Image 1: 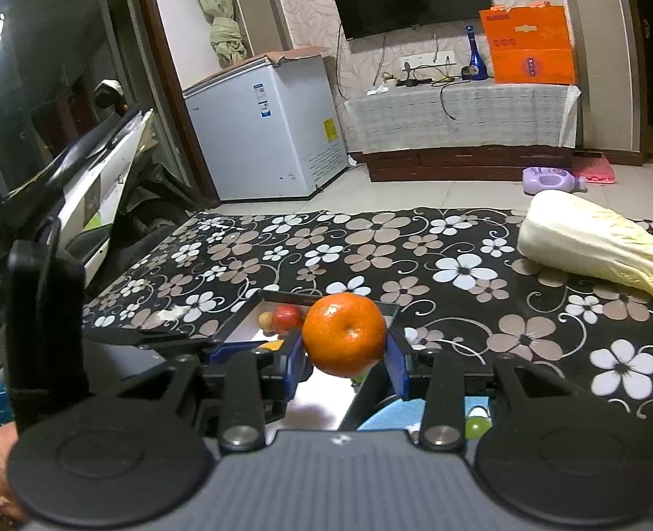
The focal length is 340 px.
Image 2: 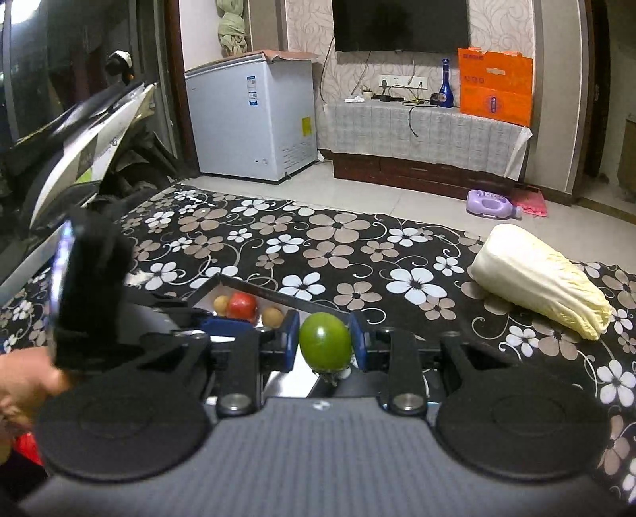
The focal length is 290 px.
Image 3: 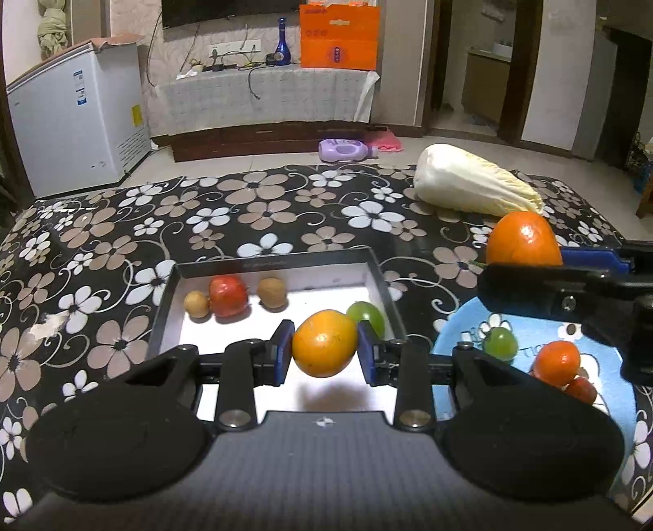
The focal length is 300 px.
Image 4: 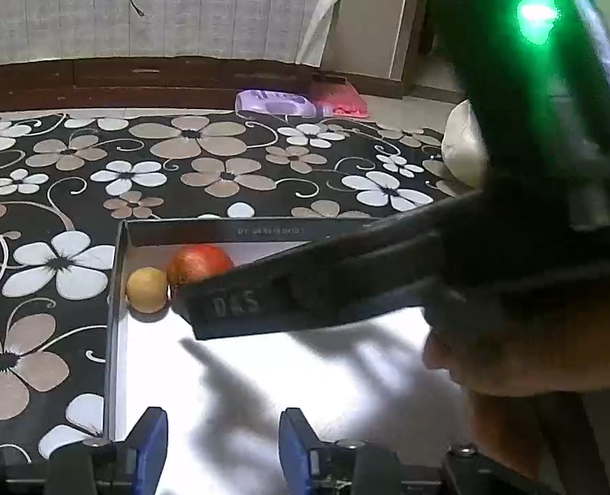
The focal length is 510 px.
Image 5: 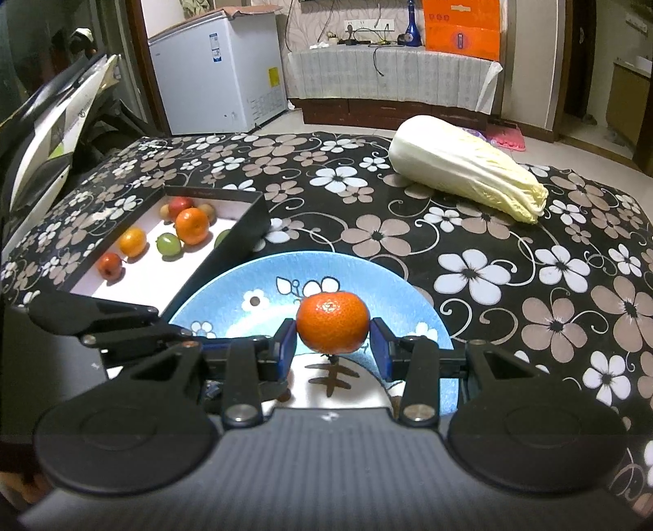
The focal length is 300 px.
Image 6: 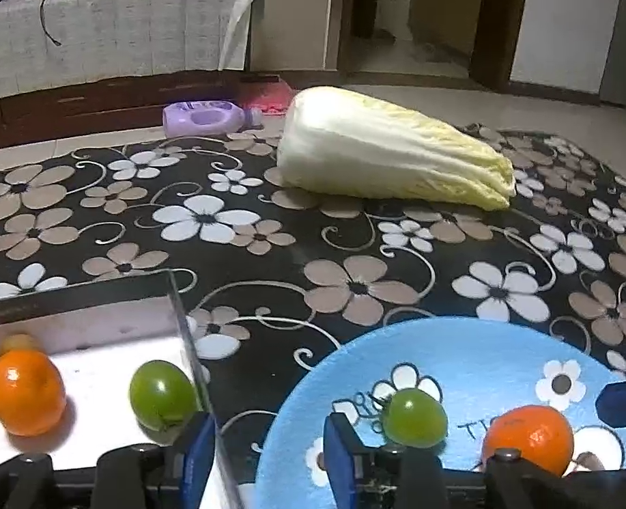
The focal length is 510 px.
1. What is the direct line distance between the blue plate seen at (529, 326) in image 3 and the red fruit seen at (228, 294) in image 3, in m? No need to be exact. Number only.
0.26
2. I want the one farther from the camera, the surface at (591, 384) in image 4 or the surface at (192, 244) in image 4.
surface at (192, 244) in image 4
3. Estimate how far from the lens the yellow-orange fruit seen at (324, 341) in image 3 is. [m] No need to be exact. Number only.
0.13
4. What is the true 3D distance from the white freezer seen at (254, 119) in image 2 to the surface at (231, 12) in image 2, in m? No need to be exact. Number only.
1.17
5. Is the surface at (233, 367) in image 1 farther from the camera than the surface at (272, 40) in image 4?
no
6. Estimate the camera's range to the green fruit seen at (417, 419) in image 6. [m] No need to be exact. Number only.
0.21
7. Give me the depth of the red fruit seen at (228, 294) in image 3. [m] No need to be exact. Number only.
0.23
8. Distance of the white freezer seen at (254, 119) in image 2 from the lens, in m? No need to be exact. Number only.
1.72
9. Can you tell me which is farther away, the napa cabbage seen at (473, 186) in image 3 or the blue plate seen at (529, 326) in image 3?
napa cabbage
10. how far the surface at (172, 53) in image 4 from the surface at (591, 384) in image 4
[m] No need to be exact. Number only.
1.70
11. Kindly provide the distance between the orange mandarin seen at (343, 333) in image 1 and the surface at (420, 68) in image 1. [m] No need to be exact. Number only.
2.09
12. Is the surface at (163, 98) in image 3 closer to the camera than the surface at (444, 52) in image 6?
yes
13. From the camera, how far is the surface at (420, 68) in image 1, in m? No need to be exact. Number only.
1.75
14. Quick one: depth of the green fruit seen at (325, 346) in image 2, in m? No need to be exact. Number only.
0.12
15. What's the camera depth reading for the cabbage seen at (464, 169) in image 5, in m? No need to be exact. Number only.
0.30
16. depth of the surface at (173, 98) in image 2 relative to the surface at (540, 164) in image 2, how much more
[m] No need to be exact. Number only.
0.37
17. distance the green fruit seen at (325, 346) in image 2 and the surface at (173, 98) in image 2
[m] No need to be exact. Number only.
2.42
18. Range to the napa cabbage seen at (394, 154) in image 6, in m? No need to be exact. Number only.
0.38
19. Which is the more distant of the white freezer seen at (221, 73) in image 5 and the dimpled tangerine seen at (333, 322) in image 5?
white freezer
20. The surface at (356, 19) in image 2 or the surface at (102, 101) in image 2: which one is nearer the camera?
surface at (102, 101) in image 2
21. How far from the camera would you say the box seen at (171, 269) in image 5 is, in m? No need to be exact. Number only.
0.29
